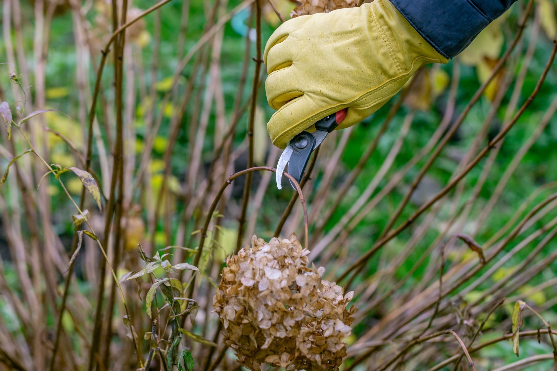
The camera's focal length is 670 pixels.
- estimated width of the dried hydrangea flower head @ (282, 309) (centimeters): 12.7
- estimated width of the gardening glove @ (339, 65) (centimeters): 11.3
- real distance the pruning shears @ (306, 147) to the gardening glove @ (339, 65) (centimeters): 8.7
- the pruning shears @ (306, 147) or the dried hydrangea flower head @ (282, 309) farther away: pruning shears
